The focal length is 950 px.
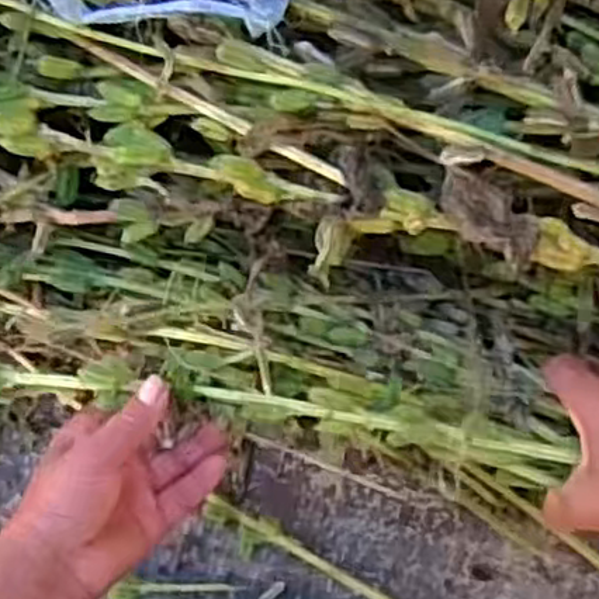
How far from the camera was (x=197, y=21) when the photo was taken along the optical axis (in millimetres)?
489

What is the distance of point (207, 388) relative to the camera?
52.5 cm

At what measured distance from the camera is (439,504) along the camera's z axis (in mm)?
708

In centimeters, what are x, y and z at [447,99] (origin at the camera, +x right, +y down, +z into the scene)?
(7.8, -10.6, 49.6)

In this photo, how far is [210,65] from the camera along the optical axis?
1.591 ft

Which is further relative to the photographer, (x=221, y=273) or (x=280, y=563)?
(x=280, y=563)

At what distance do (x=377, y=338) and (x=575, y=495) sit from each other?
134 millimetres

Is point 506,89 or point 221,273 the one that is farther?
point 221,273

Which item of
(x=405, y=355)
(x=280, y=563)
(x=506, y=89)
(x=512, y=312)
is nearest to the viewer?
(x=506, y=89)

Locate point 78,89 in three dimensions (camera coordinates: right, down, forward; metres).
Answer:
(-0.123, -0.117, 0.523)

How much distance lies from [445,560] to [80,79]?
432 millimetres

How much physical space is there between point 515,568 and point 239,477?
0.215m

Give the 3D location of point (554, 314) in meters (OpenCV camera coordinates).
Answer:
(0.158, 0.009, 0.587)

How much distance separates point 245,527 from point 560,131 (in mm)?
362

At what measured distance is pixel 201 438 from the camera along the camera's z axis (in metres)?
0.528

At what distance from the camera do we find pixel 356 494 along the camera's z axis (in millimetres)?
701

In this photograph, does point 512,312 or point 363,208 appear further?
point 512,312

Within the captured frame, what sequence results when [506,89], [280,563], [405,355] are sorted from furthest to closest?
[280,563] > [405,355] > [506,89]

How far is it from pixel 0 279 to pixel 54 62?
13.0cm

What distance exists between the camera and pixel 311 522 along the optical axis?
2.282ft

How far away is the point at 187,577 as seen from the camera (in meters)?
0.690

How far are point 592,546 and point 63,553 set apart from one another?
40.8 centimetres

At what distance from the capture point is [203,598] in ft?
2.258
